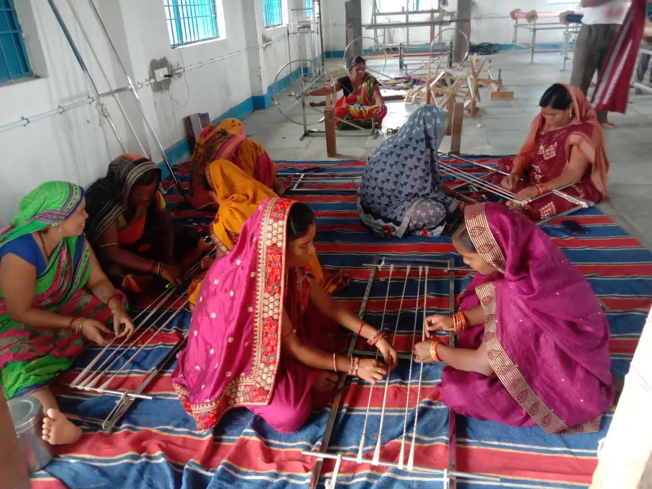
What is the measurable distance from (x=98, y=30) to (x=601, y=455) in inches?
155

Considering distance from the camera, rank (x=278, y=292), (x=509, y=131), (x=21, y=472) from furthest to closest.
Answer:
(x=509, y=131), (x=278, y=292), (x=21, y=472)

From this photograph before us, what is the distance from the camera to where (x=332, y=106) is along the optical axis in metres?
4.79

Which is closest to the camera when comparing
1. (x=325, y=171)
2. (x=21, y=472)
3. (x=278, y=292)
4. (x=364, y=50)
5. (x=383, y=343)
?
(x=21, y=472)

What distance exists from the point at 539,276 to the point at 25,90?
9.73 feet

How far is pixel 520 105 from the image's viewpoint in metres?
6.75

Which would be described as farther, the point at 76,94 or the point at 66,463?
the point at 76,94

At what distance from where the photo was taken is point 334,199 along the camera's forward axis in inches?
146

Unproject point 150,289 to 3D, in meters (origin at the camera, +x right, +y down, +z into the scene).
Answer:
(-0.95, 0.24, 2.62)

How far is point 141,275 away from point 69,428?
1071 millimetres

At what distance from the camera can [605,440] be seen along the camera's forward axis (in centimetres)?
115

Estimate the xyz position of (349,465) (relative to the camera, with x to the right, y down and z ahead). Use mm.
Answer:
(76, 705, 1546)

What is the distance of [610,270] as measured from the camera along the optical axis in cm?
255

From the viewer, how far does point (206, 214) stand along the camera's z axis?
11.7 feet

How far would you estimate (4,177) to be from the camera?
268 centimetres

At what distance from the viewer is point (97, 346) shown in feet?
7.18

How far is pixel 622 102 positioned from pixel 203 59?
4.28m

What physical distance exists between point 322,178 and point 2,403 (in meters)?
3.46

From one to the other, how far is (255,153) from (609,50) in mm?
3483

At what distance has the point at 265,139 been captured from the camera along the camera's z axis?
5770mm

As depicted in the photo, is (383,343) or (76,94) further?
(76,94)

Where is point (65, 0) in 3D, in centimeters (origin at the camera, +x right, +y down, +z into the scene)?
(-171, -160, 318)

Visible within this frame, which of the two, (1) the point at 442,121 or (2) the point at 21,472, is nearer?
(2) the point at 21,472
